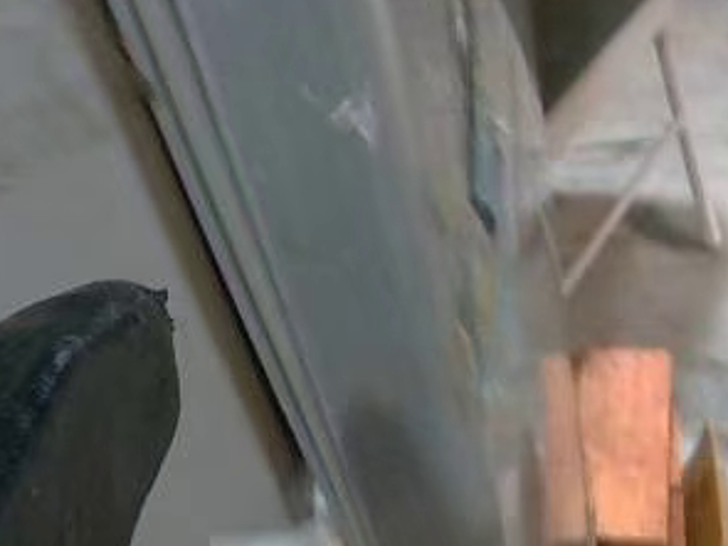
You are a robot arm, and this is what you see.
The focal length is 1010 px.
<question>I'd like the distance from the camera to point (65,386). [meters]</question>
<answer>0.077 m</answer>
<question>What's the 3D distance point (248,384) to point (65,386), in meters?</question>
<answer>0.112 m</answer>
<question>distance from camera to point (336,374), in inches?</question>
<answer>7.3 in</answer>
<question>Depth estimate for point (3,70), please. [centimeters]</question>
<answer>16.1 cm</answer>
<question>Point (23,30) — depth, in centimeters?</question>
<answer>15.7 cm</answer>
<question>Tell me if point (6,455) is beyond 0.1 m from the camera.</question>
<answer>no</answer>
